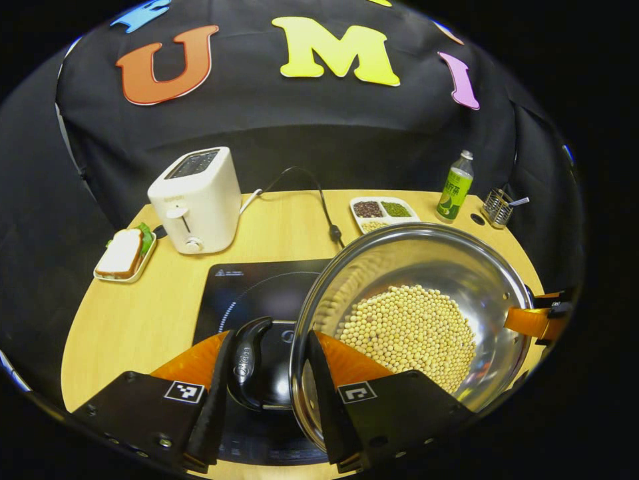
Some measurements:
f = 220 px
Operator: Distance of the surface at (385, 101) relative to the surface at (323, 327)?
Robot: 63.3 centimeters
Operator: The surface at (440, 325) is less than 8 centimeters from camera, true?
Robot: no
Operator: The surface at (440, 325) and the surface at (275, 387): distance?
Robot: 19.0 centimeters
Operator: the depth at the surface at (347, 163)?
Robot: 58.9 centimeters
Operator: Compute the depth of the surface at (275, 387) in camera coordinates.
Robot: 15.6 centimeters
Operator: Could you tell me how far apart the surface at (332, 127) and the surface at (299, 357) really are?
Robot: 57.7 centimeters
